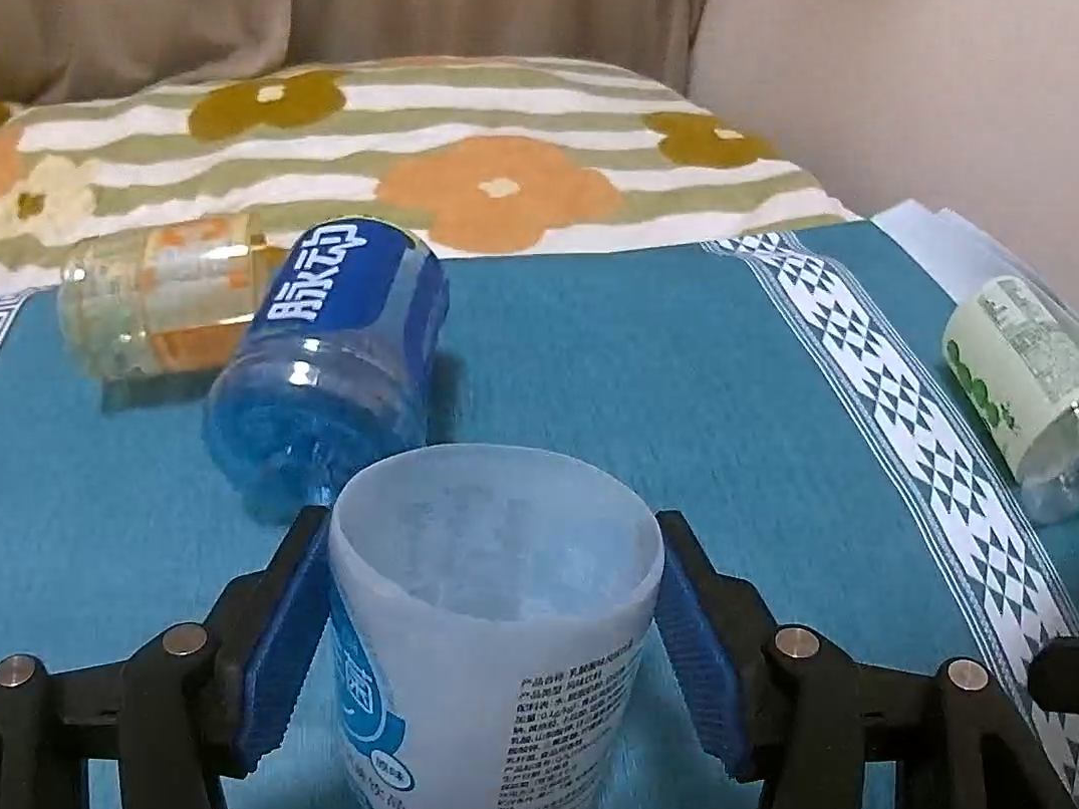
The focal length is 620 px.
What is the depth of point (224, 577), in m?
0.170
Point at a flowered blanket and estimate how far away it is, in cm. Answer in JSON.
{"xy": [487, 158], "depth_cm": 79.3}
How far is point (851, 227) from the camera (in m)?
0.373
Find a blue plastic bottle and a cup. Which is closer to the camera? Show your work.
Blue plastic bottle: at (319, 393), depth ≈ 15.4 cm
Cup: at (437, 574), depth ≈ 10.8 cm
Compare the depths: 10.8 < 15.4
Closer to the camera: cup
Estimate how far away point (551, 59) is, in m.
1.195
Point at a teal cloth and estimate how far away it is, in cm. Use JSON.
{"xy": [79, 529], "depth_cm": 17.4}
